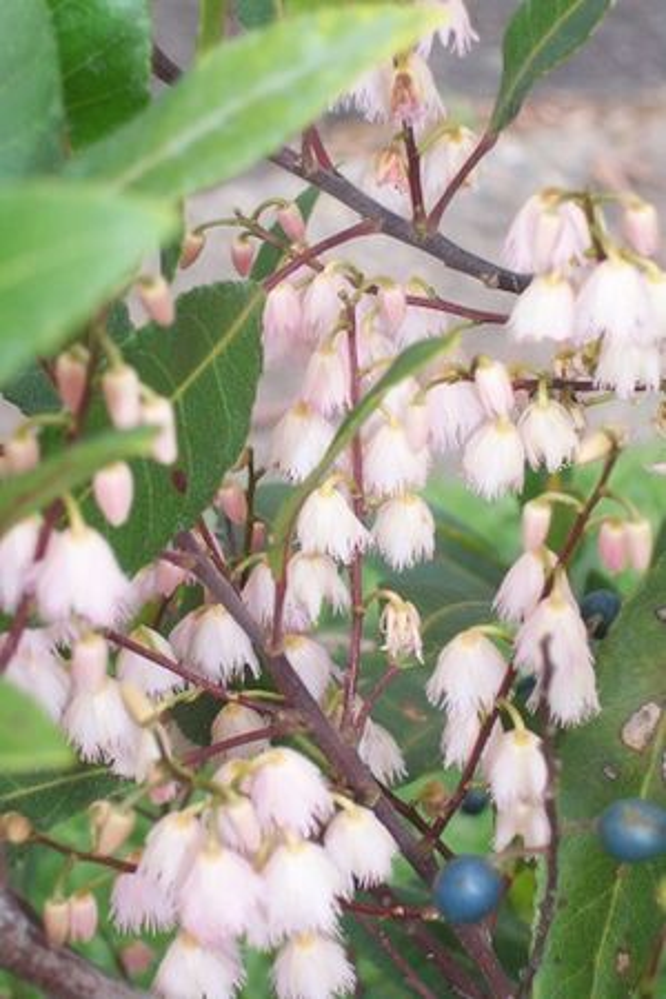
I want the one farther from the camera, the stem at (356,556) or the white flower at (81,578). the stem
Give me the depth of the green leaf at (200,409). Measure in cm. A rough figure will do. approximately 52 cm
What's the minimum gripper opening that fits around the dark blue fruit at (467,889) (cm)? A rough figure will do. approximately 1 cm
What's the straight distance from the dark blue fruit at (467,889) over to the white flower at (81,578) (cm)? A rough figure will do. approximately 9 cm
